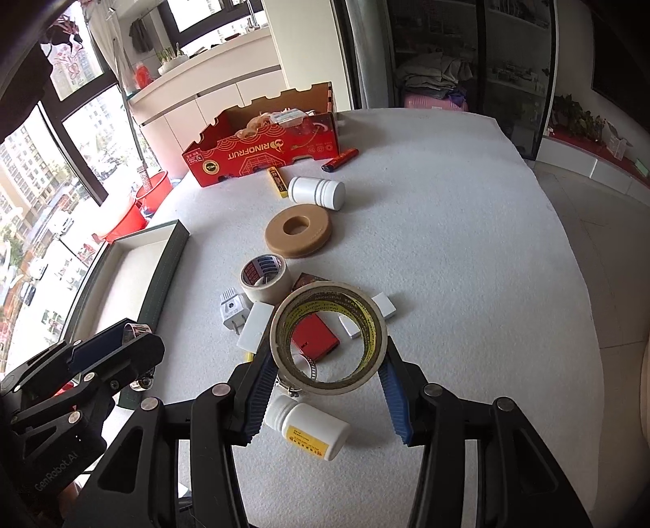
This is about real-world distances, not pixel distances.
Prompt: Determine the distance from the point at [531, 183] to the point at [252, 110].
Response: 0.629 meters

Prompt: Determine the distance from the point at [307, 227] to the point at [406, 392].
Response: 0.243 meters

Prompt: Determine the distance from the point at [373, 184] to the point at [128, 260].
Response: 0.450 meters

Prompt: camera to the point at [406, 392] longer than camera to the point at [531, 183]? (yes/no)
Response: no

Prompt: Depth to the point at [521, 326], please.
Response: 0.193 meters

Prompt: I want to know how far the point at [128, 260] is from the camera.
Response: 0.360 meters

Prompt: How much more remote from the camera is the point at [252, 110] than the point at [373, 184]?
Response: 0.163 meters

Prompt: Camera distance of the point at [307, 227]?
Response: 0.291 meters

